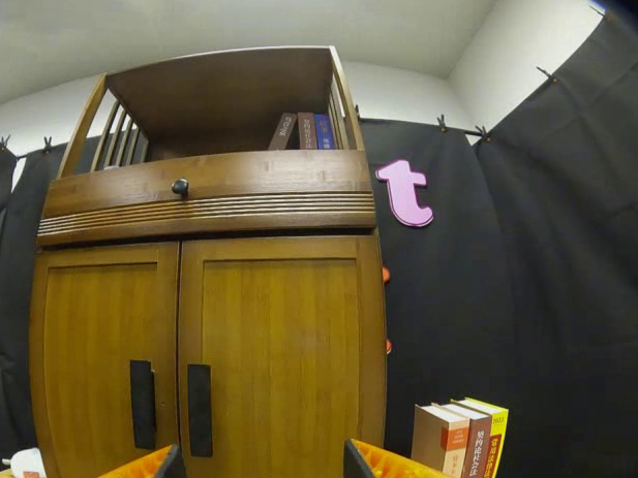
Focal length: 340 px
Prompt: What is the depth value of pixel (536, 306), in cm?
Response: 89.1cm

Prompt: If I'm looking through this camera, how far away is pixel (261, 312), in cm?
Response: 43.1cm

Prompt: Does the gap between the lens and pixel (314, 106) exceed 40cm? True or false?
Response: true

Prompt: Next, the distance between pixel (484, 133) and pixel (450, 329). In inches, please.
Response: 36.1in

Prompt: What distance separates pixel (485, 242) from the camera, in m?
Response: 1.166m

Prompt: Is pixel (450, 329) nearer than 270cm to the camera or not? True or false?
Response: true

